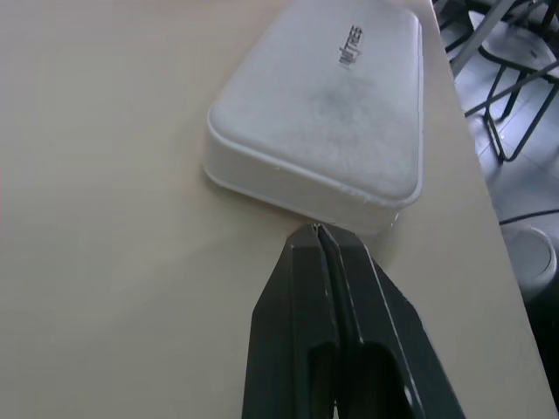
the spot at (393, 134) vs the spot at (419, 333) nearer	The spot at (419, 333).
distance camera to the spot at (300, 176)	121 mm.
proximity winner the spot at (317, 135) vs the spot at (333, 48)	The spot at (317, 135).
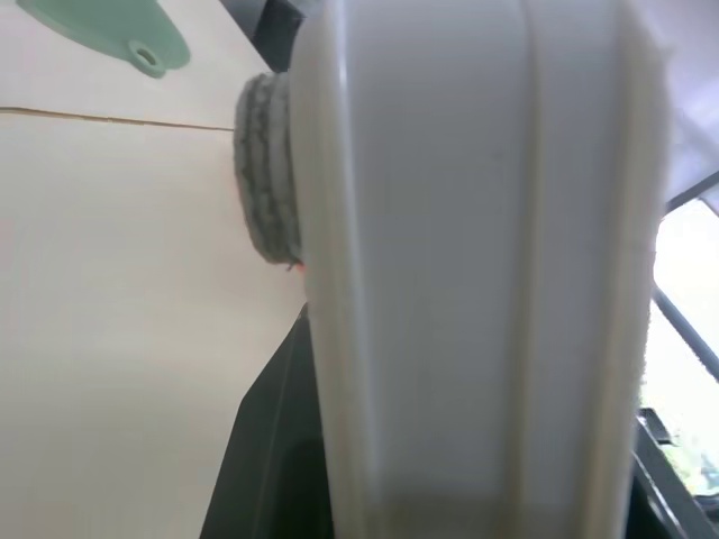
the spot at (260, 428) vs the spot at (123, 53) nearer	The spot at (260, 428).
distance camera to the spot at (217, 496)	57 mm.
